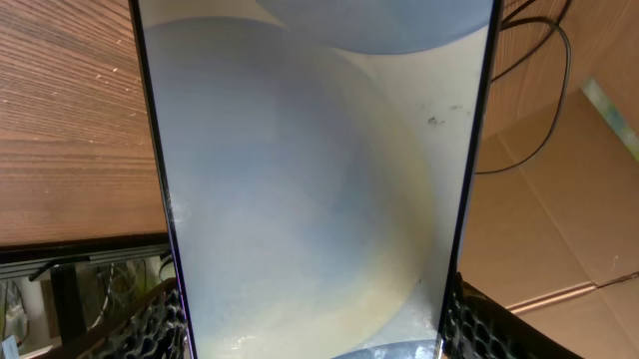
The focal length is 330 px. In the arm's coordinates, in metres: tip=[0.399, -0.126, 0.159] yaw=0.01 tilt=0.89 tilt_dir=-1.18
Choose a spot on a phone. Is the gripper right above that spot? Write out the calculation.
Phone: pixel (316, 96)
Going straight down, the gripper lands at: (317, 295)
Gap right in the picture ≈ 0.017 m
Gap up in the picture ≈ 0.038 m
Picture right, in the arm's axes = (cos(yaw), sin(yaw)) = (cos(0.01), sin(0.01)) = (1.000, 0.010)
Picture up, in the arm's axes = (-sin(yaw), cos(yaw)) = (-0.010, 1.000)
Move = gap right × picture right + gap up × picture up = 0.017 × (1.000, 0.010) + 0.038 × (-0.010, 1.000) = (0.017, 0.038) m
New position = tip + move = (0.399, -0.126) + (0.017, 0.038) = (0.416, -0.088) m
Distance to move = √(0.017² + 0.038²) = 0.042 m
Lined up (within 0.02 m)? 0.042 ≥ 0.02, so no
